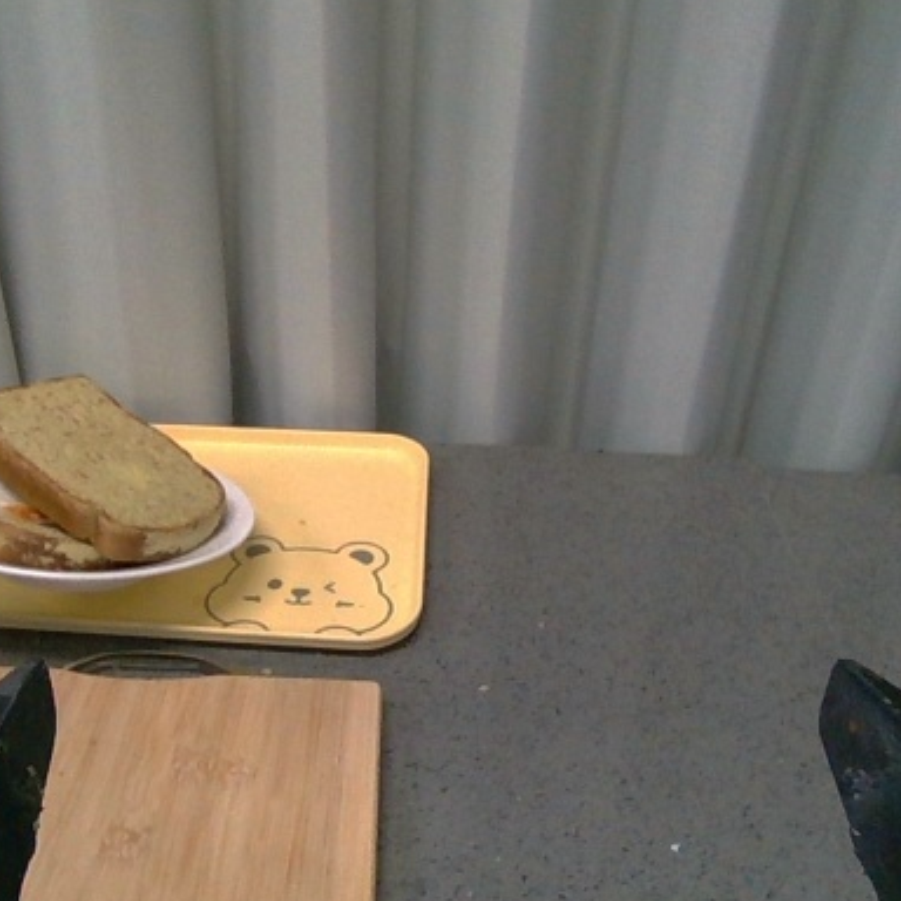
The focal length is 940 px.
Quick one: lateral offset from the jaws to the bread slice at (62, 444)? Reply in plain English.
To line the gripper up with the bread slice at (62, 444), it needs to move 15.6 centimetres to the left.
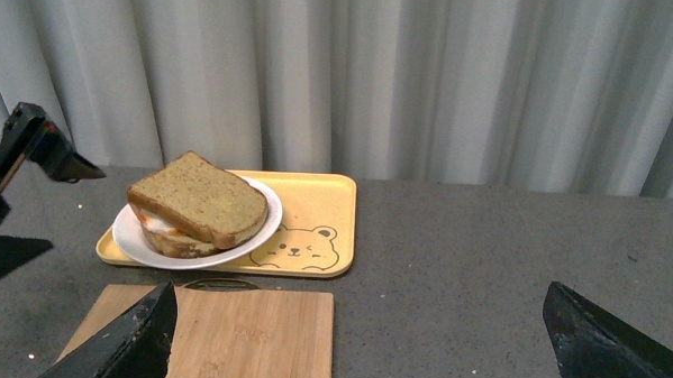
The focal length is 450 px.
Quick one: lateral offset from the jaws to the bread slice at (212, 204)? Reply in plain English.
To line the gripper up with the bread slice at (212, 204), it needs to move 12.7 centimetres to the left.
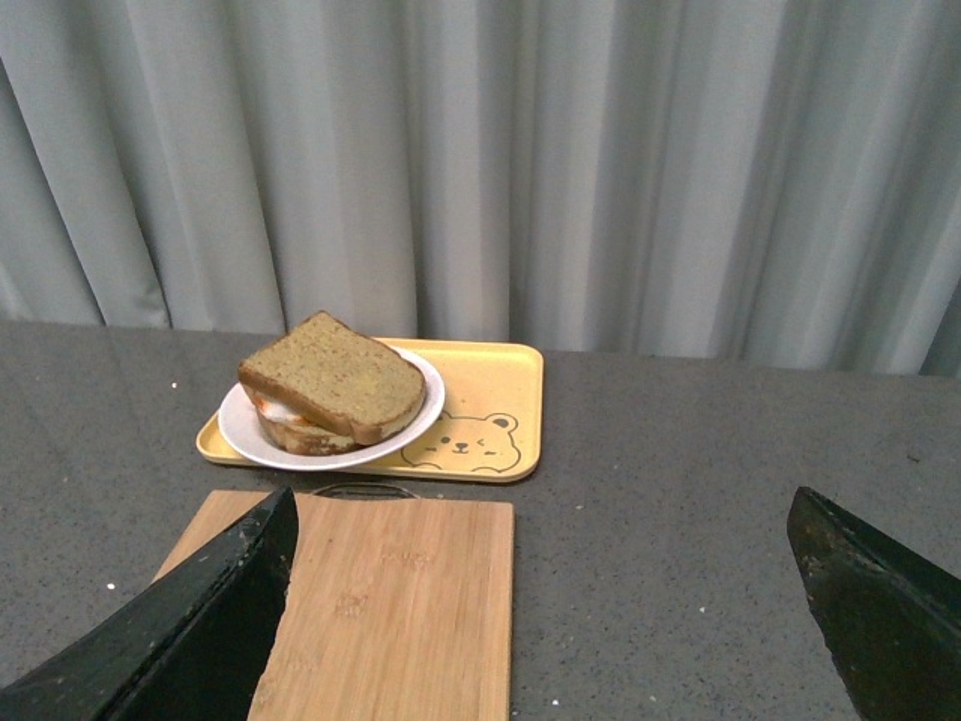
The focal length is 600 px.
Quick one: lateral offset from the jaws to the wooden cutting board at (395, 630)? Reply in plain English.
To line the gripper up with the wooden cutting board at (395, 630), it needs to move 6.1 centimetres to the left.
